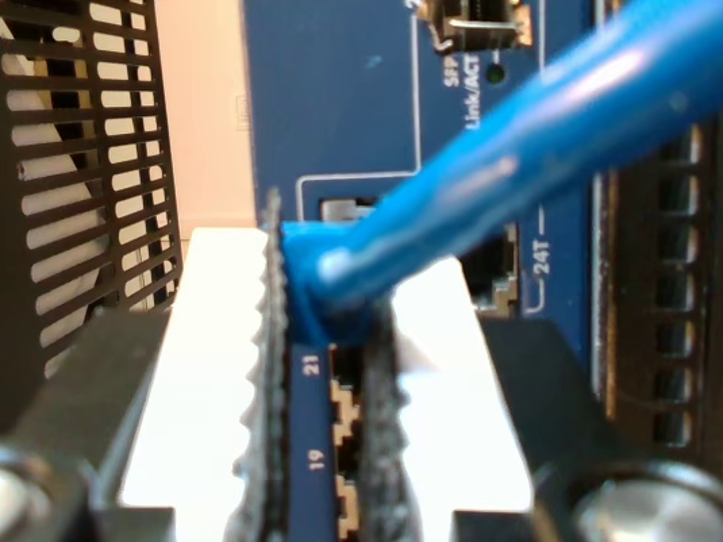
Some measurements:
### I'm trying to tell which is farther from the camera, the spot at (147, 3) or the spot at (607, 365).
The spot at (147, 3)

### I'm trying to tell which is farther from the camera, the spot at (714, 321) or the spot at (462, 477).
The spot at (714, 321)

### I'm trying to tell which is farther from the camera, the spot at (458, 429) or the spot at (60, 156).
The spot at (60, 156)

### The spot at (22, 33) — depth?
Around 13.6 inches

